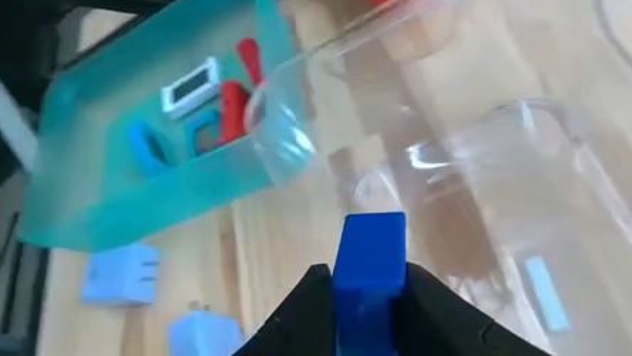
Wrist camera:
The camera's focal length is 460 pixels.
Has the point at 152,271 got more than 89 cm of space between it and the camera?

No.

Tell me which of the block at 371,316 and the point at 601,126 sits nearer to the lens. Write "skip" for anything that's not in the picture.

The block at 371,316.

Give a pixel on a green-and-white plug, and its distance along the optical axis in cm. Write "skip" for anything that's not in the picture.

skip

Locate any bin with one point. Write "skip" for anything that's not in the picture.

546,203

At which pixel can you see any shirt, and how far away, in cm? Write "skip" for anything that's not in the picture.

skip

